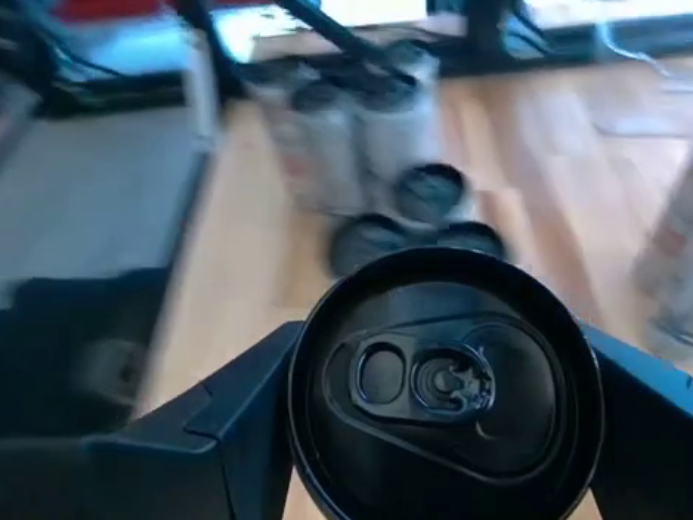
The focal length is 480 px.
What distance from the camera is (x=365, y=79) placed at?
1.326 feet

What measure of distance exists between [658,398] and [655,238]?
1.246ft

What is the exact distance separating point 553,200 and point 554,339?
1.471 ft

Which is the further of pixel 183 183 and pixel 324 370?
pixel 183 183

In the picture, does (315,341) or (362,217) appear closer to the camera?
(315,341)

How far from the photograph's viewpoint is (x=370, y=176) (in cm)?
43.7

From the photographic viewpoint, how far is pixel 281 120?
42.1cm

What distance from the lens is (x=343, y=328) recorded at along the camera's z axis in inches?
3.63

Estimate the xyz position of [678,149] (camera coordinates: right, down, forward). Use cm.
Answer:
(37.3, -12.4, 50.4)

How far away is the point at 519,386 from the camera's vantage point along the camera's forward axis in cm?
8.2

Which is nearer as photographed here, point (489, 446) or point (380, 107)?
point (489, 446)

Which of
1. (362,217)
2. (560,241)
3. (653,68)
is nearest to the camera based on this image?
(362,217)

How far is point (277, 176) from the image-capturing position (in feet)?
1.91

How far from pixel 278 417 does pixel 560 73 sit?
0.67 m

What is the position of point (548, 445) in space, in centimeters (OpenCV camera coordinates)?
(3.4, 3.1, 7.7)

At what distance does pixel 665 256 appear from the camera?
0.37 metres

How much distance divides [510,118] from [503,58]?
0.364ft

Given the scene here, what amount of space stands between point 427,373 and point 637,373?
0.112 ft

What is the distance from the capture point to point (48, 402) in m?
0.53

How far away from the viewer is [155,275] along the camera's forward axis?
0.52 meters

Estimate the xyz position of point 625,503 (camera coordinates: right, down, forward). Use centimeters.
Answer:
(4.5, 3.9, 7.3)

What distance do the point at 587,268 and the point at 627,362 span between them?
1.309 feet

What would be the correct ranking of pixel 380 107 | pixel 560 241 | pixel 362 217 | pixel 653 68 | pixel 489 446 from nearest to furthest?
pixel 489 446, pixel 362 217, pixel 380 107, pixel 560 241, pixel 653 68
